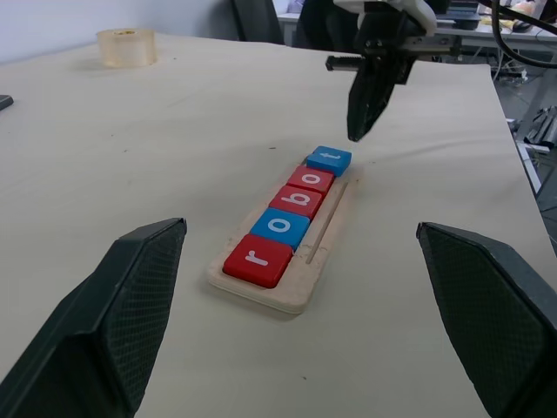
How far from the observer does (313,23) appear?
40.41 inches

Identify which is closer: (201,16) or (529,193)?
(529,193)

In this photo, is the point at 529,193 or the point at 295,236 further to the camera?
the point at 529,193

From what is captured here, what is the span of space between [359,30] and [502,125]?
9.07 inches

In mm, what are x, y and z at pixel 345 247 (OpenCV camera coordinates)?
(42, 23, 212)

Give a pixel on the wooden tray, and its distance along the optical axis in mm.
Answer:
(299, 286), 176 mm

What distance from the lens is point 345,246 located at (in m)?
0.212

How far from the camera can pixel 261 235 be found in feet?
0.658

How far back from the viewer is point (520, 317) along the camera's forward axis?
2.43 inches

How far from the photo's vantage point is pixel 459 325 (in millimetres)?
80

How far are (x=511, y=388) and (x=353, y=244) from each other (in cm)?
15.1

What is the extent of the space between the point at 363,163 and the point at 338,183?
47 millimetres

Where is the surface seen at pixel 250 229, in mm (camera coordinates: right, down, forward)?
(-17, 12, 212)

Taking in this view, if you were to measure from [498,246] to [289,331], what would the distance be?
0.363 feet

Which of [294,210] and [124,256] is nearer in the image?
[124,256]

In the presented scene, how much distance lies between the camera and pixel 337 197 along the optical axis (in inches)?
9.76

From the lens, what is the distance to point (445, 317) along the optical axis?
0.087m

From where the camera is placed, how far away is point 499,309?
67 millimetres
